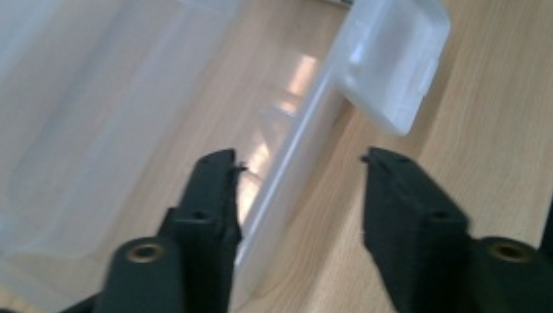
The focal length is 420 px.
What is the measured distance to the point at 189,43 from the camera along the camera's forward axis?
0.284 m

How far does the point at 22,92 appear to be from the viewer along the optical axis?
28.6 centimetres

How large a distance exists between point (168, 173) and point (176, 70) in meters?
0.071

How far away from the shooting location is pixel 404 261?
8.4 centimetres

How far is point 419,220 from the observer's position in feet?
0.255

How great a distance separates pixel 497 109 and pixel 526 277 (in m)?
0.207

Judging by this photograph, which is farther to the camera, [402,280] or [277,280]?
[277,280]

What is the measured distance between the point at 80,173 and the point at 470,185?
0.232 meters

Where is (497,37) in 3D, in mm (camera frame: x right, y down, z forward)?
(135, -73, 264)

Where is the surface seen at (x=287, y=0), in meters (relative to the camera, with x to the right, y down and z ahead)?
(0.007, -0.105, 0.287)

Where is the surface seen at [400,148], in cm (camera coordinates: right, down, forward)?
(7.1, -0.4, 24.8)

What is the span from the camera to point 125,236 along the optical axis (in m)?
0.246

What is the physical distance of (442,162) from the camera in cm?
24.3

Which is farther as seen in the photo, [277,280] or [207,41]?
[207,41]

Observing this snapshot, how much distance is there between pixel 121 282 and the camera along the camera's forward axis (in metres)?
0.065

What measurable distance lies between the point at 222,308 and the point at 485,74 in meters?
0.235

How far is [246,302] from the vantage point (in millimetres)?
228

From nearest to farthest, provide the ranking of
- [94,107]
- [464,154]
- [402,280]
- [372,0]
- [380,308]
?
[402,280]
[372,0]
[380,308]
[464,154]
[94,107]

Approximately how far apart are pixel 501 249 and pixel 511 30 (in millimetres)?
236

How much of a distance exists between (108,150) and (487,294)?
0.802ft

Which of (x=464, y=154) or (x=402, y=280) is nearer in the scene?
(x=402, y=280)

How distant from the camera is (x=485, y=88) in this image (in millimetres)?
254

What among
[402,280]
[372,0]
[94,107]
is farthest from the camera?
[94,107]
